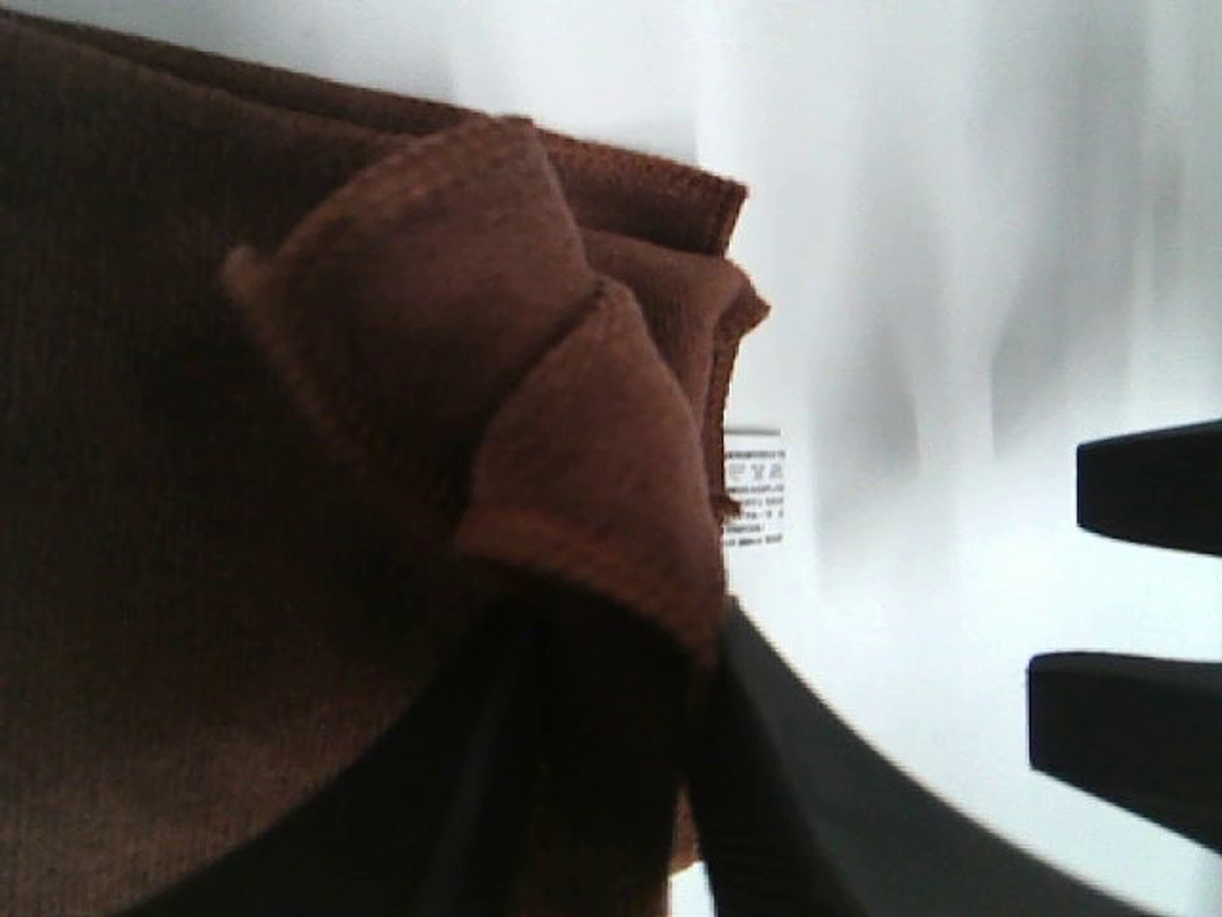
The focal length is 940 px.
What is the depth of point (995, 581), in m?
0.265
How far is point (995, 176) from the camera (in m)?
0.241
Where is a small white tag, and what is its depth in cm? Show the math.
Position in the image: (753, 449)
Edge pixels: (754, 430), (754, 545)
Apparent size = 545 - 430 = 115 px
Real size ≈ 2.6 cm
Depth = focal length · real size / apparent size = 940 · 2.6 / 115 = 21.3 cm
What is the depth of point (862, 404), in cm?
22.2
